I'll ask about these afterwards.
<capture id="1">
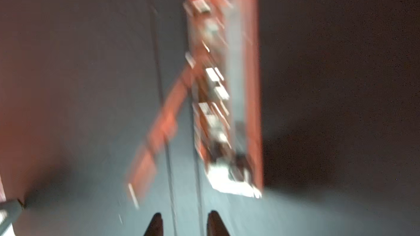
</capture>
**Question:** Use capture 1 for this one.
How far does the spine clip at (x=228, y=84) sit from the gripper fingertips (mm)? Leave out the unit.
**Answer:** 67

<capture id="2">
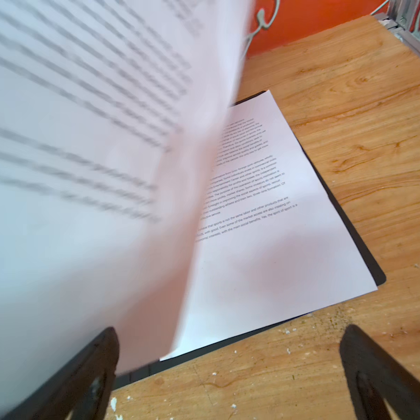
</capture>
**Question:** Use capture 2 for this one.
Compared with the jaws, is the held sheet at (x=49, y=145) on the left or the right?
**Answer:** left

